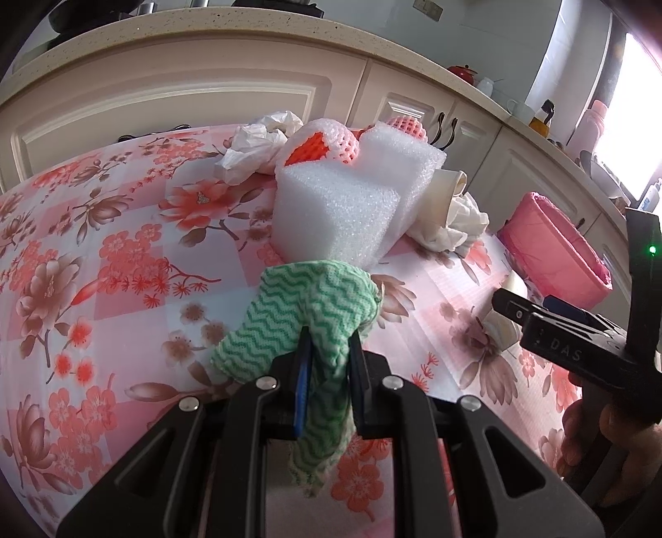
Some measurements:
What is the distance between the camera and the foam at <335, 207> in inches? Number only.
5.0
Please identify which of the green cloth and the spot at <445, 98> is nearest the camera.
green cloth
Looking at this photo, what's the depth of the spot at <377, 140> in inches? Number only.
5.5
